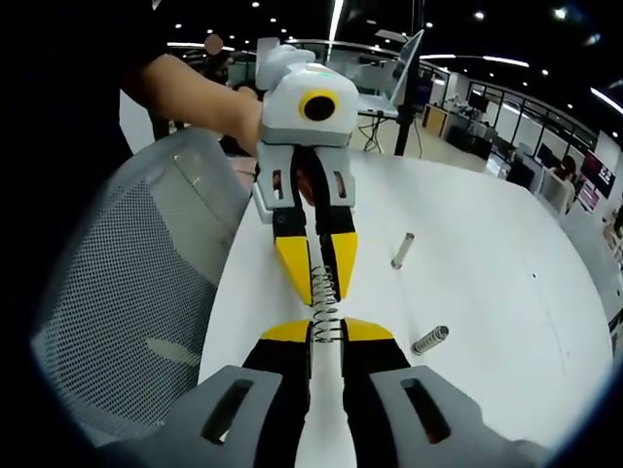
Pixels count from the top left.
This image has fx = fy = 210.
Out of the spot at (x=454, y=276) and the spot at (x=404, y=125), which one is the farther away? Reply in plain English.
The spot at (x=404, y=125) sits farther back.
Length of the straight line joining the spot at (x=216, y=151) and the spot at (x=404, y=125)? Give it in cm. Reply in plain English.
approx 60.1 centimeters
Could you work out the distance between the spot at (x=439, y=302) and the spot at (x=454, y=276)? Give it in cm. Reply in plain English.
I'd say 6.2 centimeters.
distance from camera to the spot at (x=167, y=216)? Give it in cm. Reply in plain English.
Around 20.2 centimeters.
